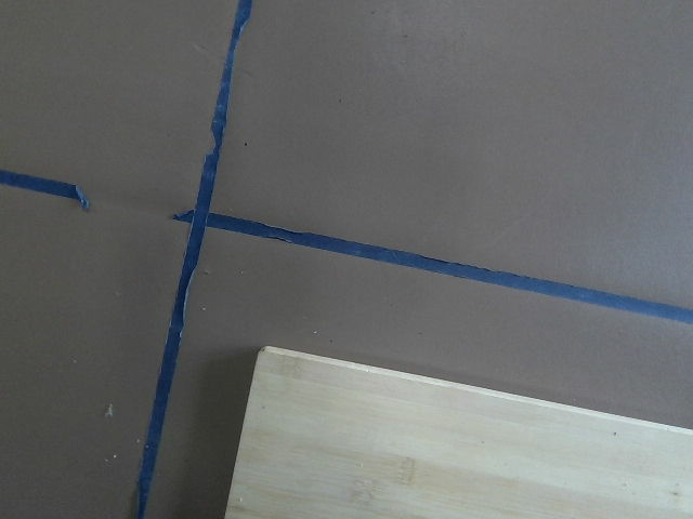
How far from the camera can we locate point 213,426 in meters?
0.357

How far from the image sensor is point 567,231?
36.2 centimetres

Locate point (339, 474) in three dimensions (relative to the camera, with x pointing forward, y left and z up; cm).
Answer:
(34.4, 0.6, -14.9)

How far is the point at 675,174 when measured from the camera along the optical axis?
1.191ft

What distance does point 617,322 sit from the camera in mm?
362

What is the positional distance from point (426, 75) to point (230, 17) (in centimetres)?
14.6

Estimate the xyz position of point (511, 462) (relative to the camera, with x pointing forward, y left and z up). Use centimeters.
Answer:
(34.8, -11.4, -14.2)

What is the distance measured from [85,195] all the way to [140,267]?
0.213ft

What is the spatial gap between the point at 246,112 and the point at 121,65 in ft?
0.311

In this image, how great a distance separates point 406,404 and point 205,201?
0.202 m

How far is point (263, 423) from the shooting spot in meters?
0.343

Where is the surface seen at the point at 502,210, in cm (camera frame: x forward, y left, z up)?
(36.1, -11.2, 3.4)

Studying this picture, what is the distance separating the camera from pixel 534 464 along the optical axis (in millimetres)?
348

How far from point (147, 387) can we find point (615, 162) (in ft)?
1.224

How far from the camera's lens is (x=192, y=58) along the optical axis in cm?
35.7

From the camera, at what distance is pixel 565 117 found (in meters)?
0.362

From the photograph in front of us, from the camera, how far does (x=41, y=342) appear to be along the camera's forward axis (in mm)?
356

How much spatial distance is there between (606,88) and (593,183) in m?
0.070
